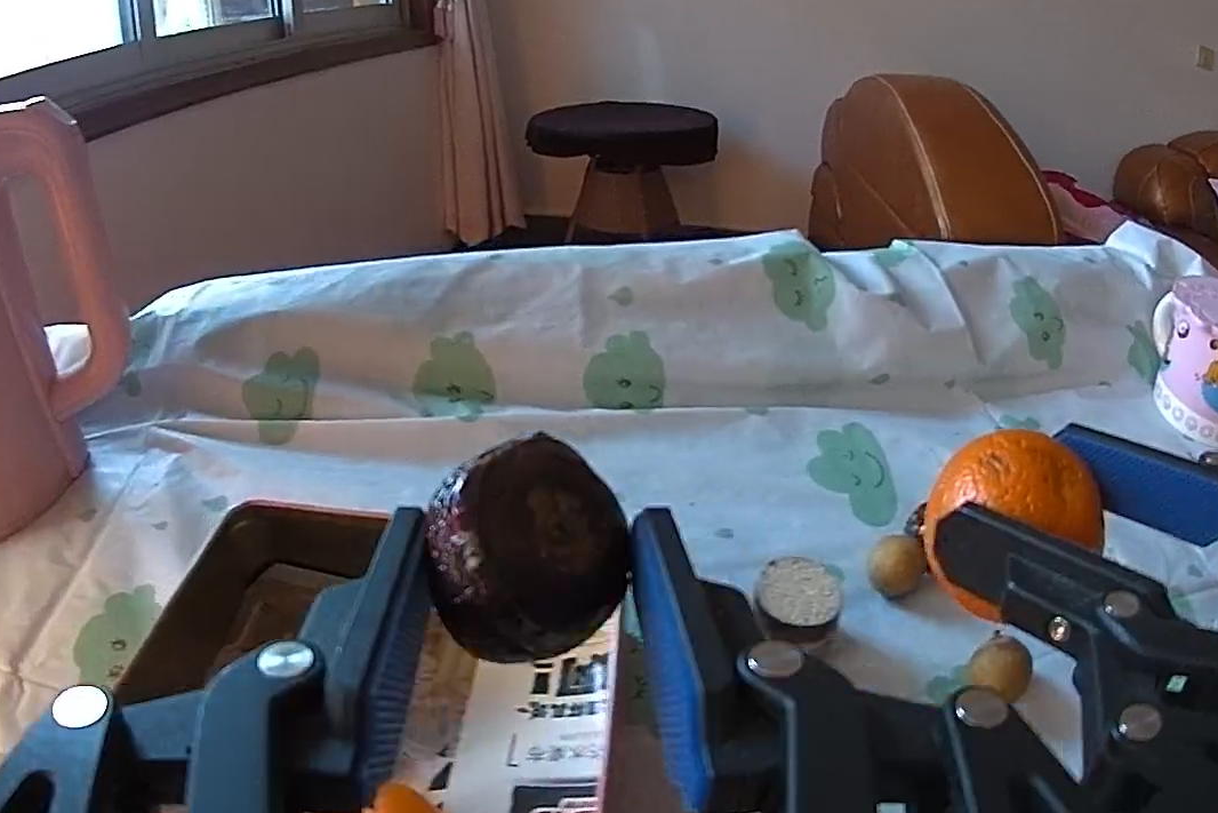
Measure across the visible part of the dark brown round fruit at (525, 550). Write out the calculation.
Physical span ≈ 3.6 cm
Edge pixels: (489, 449), (562, 654)
Apparent span = √((562 − 489)² + (654 − 449)²) = 218 px
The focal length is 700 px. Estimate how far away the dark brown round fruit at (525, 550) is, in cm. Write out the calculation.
Depth = focal length × physical span / apparent span = 700 × 3.6 / 218 = 11.6 cm
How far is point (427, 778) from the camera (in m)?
0.192
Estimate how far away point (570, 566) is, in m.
0.108
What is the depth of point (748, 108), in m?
2.285
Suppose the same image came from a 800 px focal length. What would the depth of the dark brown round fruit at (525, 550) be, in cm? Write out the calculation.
Depth = focal length × physical span / apparent span = 800 × 3.6 / 218 = 13.2 cm
